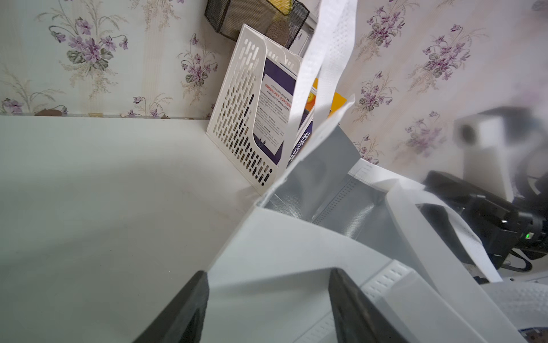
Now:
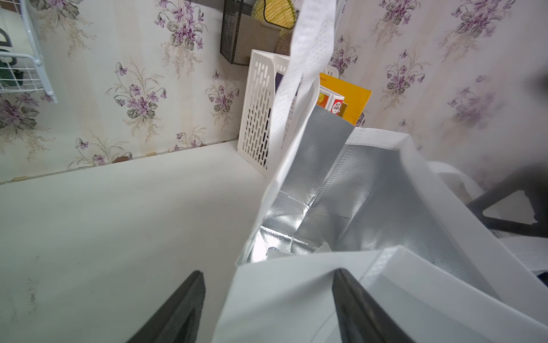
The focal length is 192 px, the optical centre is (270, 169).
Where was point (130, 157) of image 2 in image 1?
[64, 112]
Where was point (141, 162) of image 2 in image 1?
[81, 123]
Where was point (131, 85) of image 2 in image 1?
[79, 18]
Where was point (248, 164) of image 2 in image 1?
[218, 150]
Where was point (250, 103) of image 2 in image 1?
[230, 83]
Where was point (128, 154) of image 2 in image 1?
[61, 108]
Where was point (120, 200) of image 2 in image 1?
[45, 167]
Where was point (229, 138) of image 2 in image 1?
[198, 116]
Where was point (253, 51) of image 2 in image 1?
[245, 26]
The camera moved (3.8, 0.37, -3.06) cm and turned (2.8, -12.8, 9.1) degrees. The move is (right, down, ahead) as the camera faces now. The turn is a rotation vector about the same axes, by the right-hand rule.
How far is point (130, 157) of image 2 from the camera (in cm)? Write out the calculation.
Same point in image 1: (64, 112)
Lens distortion: small
With the camera's turn undone = (64, 112) rotated by (-2.8, 12.8, -9.1) degrees = (136, 155)
Disparity in x = 136 − 130 = 6 px, too small to triangulate
Estimated depth ≈ 52.4 cm
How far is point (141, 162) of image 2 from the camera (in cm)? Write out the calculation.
Same point in image 1: (81, 123)
Lens distortion: small
With the camera's turn undone = (81, 123) rotated by (-2.8, 12.8, -9.1) degrees = (149, 162)
Disparity in x = 149 − 141 = 8 px, too small to triangulate
Estimated depth ≈ 49.5 cm
